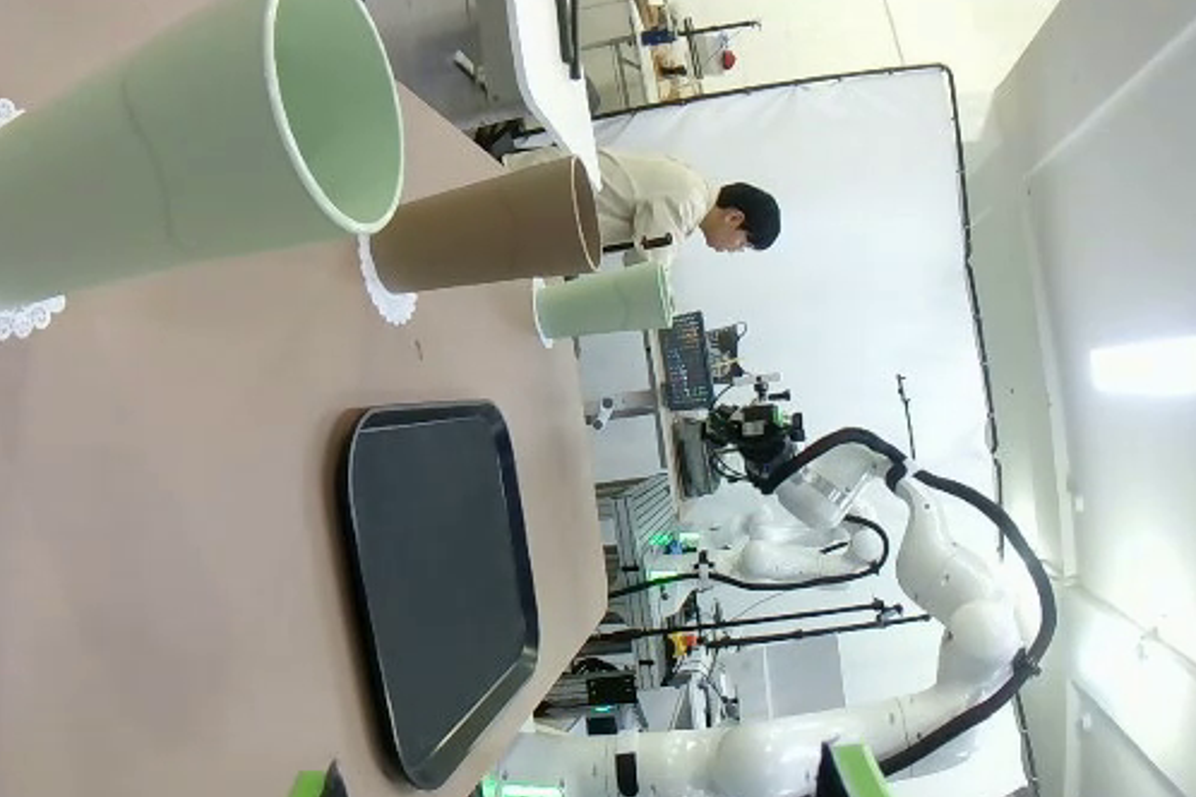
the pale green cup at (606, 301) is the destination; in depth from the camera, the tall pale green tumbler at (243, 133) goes farther
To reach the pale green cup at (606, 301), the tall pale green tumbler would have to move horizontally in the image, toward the right.
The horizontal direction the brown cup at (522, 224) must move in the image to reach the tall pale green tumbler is left.
